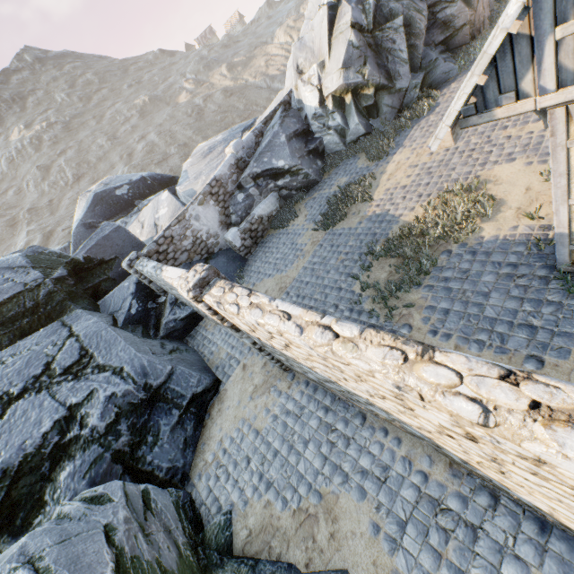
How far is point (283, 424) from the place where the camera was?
20.0 ft

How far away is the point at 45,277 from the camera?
9.82m

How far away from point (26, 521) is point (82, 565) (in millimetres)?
3329

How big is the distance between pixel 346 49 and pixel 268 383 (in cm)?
1252

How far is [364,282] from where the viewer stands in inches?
273

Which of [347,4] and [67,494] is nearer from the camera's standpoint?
[67,494]

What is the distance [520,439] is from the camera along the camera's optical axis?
1.62 metres

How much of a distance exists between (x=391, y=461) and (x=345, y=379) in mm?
2010

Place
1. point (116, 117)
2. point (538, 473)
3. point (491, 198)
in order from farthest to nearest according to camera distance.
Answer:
point (116, 117), point (491, 198), point (538, 473)

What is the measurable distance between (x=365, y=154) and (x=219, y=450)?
11.5 m

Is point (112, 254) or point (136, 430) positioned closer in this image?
point (136, 430)

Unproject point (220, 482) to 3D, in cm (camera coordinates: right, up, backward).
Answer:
(-142, -418, -612)

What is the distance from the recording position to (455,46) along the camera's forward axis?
12023mm

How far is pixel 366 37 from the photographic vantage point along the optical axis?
11.1 m

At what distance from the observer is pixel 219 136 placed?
1995 cm

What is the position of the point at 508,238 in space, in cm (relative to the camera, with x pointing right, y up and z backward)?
(443, 98, -573)

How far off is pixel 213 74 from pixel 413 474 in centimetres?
7039

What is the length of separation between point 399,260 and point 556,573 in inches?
214

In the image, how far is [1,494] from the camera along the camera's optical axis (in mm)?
5465

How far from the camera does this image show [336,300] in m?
7.47

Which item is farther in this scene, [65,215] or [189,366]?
[65,215]

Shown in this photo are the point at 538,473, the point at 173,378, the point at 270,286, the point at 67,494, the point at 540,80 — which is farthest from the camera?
the point at 270,286

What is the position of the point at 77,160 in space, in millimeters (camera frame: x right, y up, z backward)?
(-36462, 22096, -49969)
